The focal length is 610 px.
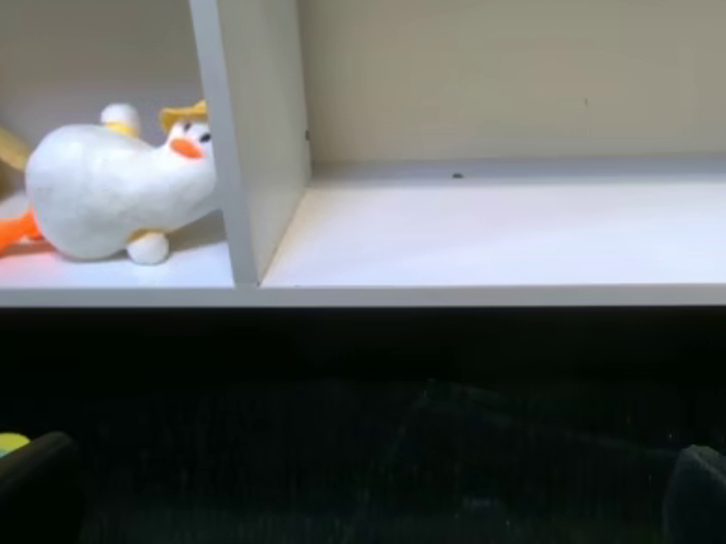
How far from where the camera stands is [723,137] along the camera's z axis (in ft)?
1.544

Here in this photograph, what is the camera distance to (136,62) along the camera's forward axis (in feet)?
1.515

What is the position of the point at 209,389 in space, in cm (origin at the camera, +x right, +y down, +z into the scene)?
(-9.0, 6.9, 36.3)

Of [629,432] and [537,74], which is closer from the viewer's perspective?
[629,432]

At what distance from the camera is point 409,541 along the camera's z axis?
272 mm

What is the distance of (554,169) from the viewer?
0.464 metres

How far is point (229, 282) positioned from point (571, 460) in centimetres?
20.3

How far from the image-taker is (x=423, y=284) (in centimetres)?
33.4

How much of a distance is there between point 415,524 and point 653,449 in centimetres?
12.7

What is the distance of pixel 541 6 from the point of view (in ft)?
1.436

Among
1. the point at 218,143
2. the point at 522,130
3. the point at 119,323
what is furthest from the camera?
the point at 522,130

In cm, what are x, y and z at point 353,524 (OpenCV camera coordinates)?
(-0.4, 11.5, 28.2)

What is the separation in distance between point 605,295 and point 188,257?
0.240m

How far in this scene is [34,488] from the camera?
8.5cm

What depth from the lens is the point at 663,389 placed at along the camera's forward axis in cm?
33.4

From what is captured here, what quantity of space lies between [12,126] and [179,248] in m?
0.225

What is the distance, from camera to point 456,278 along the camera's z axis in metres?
0.338

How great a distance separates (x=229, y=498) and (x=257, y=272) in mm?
116

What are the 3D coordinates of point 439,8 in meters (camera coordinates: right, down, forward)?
(0.056, -0.193, 0.444)

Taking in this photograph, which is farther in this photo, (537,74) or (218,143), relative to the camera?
(537,74)

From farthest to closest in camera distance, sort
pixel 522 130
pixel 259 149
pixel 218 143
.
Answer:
pixel 522 130 → pixel 259 149 → pixel 218 143

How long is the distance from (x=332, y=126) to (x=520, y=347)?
0.236 meters
